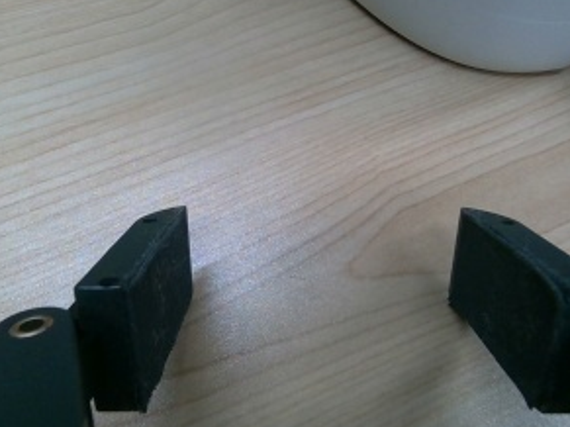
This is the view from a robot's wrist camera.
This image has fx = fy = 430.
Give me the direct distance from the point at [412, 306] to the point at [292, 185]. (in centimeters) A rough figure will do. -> roughly 5cm
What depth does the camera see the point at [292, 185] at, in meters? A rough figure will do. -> That's 0.12m.
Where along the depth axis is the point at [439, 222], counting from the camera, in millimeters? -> I'd say 117mm.
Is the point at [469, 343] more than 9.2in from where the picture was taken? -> No.
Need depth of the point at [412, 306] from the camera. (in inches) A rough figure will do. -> I'd estimate 4in.
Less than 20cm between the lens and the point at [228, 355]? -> Yes.
